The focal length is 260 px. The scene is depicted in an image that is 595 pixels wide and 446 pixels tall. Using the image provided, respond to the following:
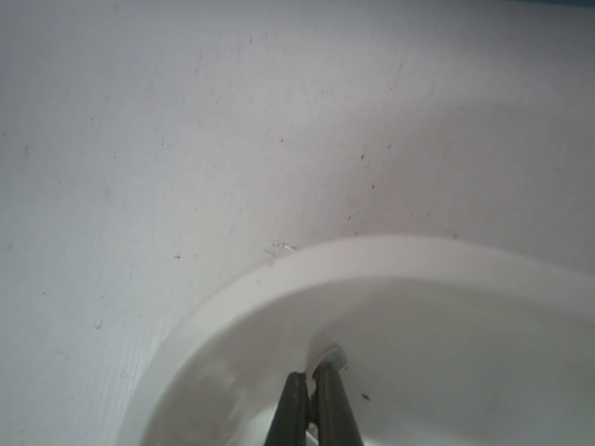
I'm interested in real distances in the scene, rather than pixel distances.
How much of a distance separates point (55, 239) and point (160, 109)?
81 mm

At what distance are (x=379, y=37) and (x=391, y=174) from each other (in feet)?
0.167

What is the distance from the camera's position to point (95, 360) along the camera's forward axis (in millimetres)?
117

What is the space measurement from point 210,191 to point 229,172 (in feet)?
0.038

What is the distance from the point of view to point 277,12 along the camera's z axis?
0.363 feet

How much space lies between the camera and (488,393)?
0.319 ft

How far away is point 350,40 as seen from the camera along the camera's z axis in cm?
10.6

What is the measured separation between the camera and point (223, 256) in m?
0.110

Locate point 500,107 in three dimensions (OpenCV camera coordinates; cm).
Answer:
(7.3, -3.9, 9.9)

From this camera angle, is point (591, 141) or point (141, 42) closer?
point (591, 141)

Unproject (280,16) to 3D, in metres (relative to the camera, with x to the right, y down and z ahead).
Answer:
(-0.007, -0.081, 0.111)

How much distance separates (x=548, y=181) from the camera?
3.77 inches

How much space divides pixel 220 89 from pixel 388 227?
0.295 ft

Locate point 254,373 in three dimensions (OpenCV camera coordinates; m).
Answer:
(-0.018, 0.060, 0.107)

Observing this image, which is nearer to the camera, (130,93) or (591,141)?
(591,141)

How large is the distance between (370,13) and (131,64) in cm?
10.9

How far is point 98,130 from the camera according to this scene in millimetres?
122

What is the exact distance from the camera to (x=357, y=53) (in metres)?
0.106

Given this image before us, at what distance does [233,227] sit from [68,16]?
5.25 inches

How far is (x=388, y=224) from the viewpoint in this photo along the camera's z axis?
4.03 inches

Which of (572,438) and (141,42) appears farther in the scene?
(141,42)
